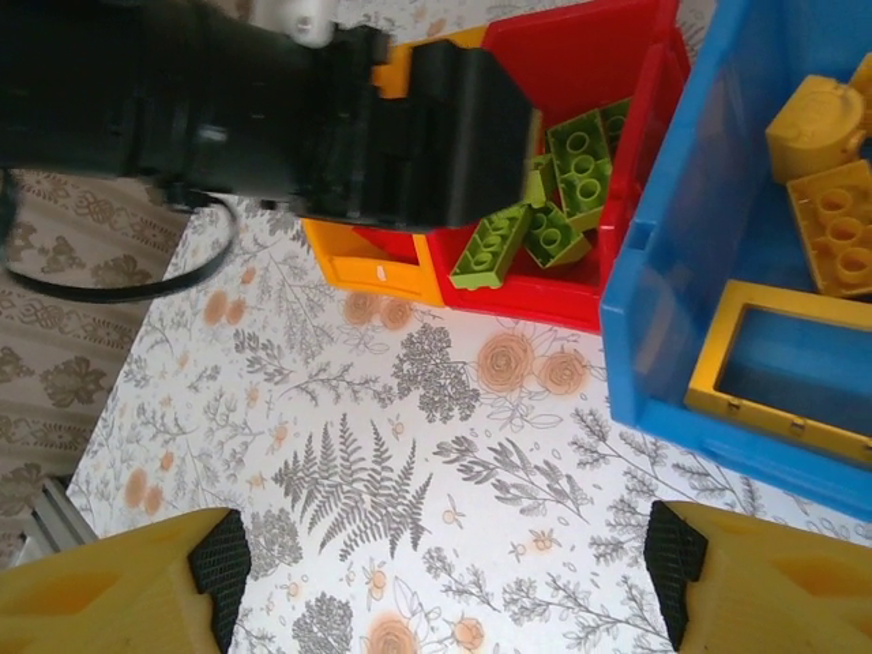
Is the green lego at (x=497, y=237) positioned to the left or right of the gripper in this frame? To reach the green lego at (x=497, y=237), the hand has to go right.
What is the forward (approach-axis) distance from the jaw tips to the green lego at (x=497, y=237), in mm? The approach depth from the fingertips to the green lego at (x=497, y=237) is about 244 mm.
